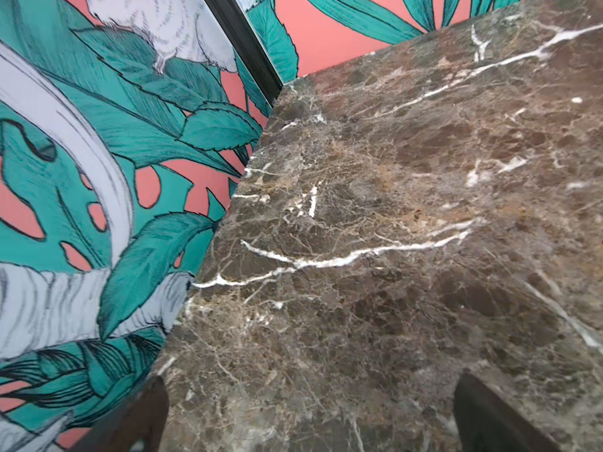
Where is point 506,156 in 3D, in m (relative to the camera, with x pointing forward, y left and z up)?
(0.231, -0.165, 0.053)

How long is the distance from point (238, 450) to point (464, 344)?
172mm

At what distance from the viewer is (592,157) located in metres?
0.199

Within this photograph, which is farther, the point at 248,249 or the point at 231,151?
the point at 231,151

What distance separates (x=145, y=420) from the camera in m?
0.084

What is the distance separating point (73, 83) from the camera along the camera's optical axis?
0.298m

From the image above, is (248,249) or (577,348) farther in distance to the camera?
(248,249)

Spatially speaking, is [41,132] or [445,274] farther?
[41,132]

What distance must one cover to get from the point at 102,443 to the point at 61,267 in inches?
11.19

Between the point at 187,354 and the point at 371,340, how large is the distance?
0.181m

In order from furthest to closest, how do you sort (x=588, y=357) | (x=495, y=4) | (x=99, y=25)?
(x=495, y=4) → (x=99, y=25) → (x=588, y=357)

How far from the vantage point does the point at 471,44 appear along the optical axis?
32.0 centimetres

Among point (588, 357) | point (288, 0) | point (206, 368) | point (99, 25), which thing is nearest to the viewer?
point (588, 357)

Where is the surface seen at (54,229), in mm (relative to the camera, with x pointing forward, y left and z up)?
(282, 233, -3)

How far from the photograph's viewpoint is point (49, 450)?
0.277m

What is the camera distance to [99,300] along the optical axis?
12.28 inches

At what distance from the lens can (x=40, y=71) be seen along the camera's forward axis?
0.277 meters

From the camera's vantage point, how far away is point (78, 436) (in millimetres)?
296

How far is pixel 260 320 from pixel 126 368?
18.6 cm

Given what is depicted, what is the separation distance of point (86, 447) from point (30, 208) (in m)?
0.287

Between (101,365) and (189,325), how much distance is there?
4.07 inches

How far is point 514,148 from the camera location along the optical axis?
231 millimetres

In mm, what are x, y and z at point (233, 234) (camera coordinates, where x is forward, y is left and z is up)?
(350, 81, -9)
